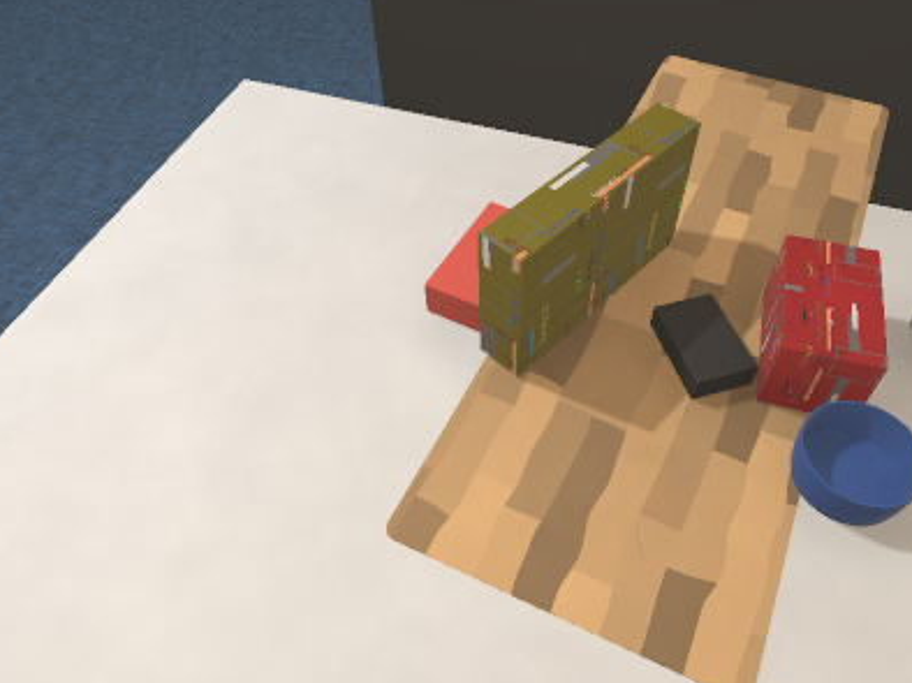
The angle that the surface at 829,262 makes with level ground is 0 deg.
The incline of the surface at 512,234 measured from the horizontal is 1 deg.
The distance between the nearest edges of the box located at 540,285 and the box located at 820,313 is 0.085 m.
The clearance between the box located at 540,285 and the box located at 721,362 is 0.039 m.
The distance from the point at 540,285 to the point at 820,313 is 0.190 m.
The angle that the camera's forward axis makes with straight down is 38 deg.
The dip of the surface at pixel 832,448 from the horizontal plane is 0 deg.
